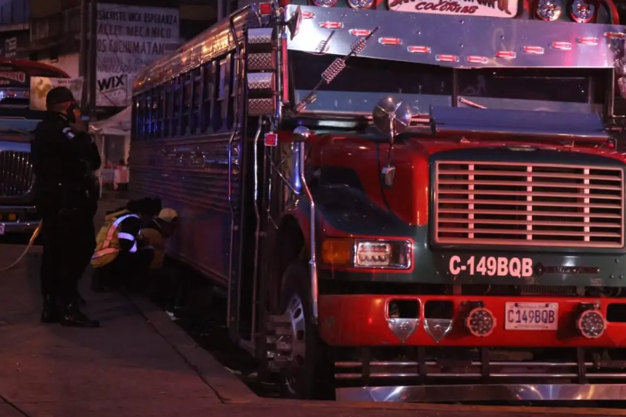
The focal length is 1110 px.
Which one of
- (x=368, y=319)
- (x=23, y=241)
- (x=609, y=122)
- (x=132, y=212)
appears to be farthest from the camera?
(x=23, y=241)

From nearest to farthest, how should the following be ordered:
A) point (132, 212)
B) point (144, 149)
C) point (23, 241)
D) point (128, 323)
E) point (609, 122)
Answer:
point (609, 122)
point (128, 323)
point (132, 212)
point (144, 149)
point (23, 241)

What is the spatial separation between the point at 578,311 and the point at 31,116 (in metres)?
12.7

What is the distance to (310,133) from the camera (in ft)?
23.3

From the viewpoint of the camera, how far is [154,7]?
1688 inches

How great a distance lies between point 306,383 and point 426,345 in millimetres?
777

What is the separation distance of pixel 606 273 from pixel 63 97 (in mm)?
4581

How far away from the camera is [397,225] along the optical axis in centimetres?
632

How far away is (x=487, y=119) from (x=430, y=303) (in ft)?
4.43

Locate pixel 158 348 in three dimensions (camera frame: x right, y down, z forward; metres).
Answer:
(-1.15, 1.04, 8.27)

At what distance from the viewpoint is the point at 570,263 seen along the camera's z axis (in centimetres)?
653

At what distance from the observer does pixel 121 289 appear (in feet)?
37.9

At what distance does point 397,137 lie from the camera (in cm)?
688

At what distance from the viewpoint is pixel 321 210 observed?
6.44 meters

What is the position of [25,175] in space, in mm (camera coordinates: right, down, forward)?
(-4207, -487, 16225)

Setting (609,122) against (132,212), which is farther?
(132,212)

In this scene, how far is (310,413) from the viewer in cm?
623

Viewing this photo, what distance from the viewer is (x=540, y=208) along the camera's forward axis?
6.47 metres

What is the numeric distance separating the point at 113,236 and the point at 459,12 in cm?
470

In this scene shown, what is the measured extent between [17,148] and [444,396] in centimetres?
1119

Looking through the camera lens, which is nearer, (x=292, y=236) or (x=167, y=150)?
(x=292, y=236)

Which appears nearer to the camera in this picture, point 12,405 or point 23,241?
point 12,405

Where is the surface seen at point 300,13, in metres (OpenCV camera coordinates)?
(-0.08, -1.29, 7.35)
